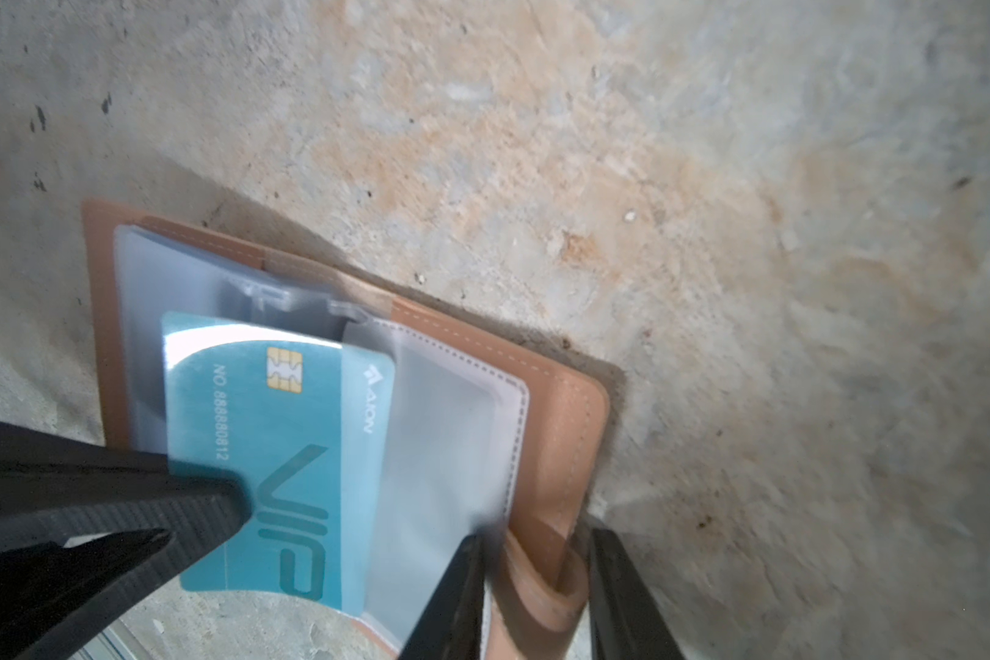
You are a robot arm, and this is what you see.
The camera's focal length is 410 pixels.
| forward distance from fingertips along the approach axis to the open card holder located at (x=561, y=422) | 0.010 metres. |
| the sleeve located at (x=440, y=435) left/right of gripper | Left. |
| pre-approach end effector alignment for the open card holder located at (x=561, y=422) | 0.004 metres right, then 0.027 metres up. |
